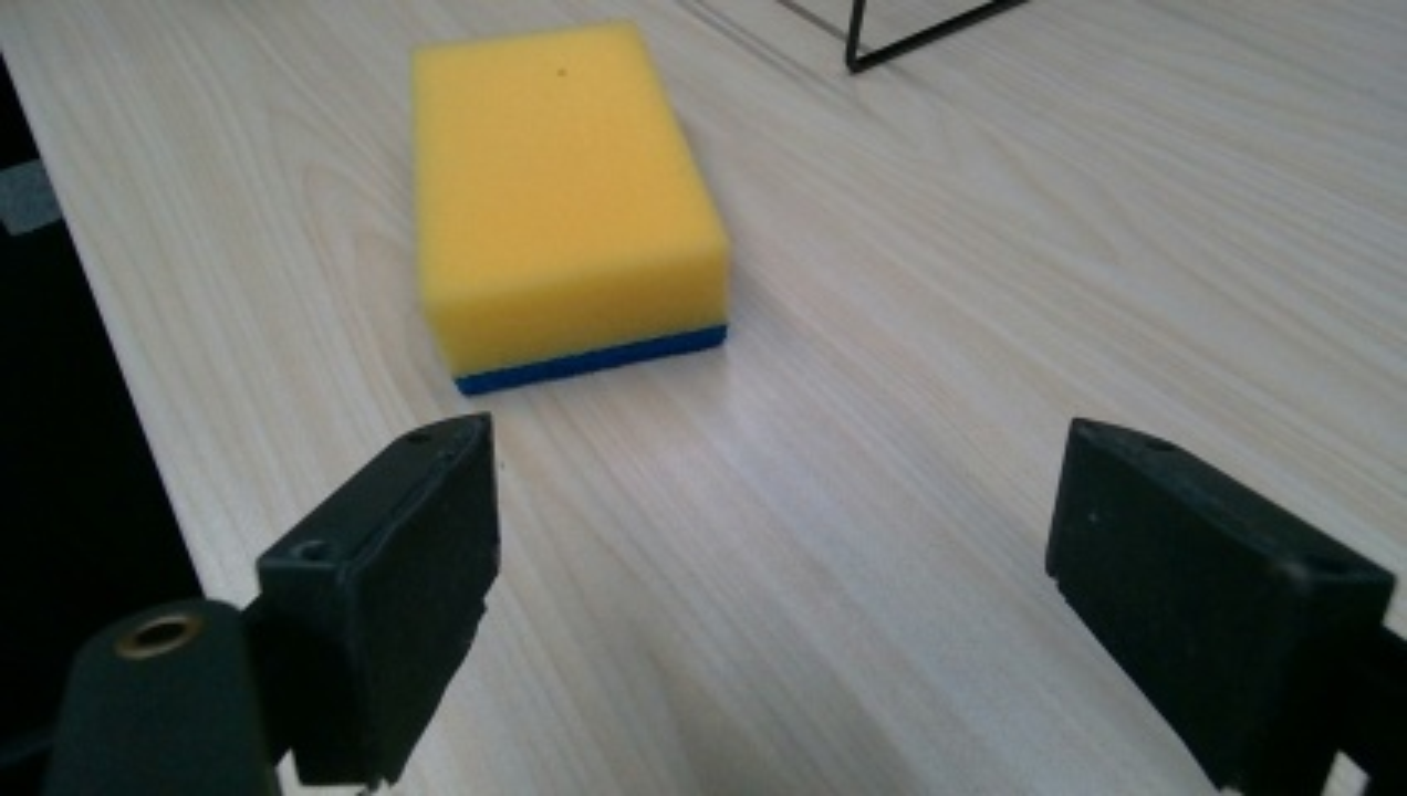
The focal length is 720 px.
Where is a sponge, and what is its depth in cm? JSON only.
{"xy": [572, 240], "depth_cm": 16.3}
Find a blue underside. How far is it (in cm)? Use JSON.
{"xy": [675, 343], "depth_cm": 18.2}
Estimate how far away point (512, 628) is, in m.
0.146
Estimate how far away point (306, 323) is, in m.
0.195
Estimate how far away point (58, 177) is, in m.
0.233
